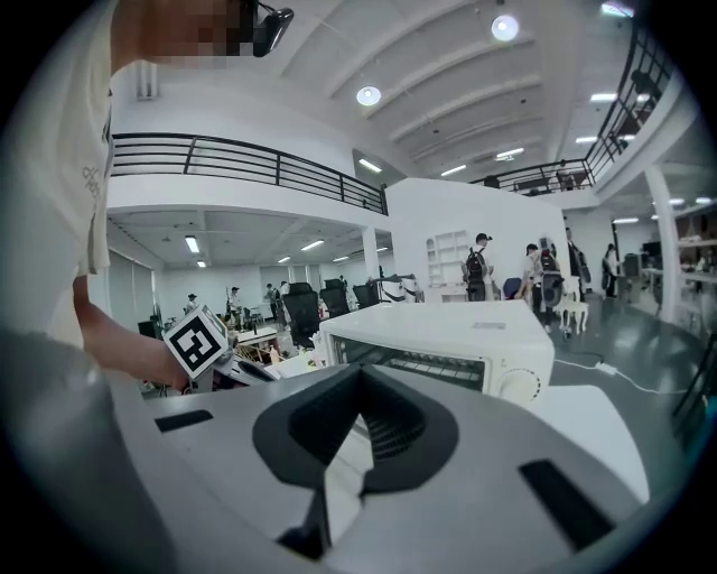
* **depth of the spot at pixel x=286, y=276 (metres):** 6.5
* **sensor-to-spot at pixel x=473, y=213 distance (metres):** 3.0
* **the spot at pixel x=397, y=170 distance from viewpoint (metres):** 5.4
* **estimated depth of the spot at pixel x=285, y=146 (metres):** 2.7
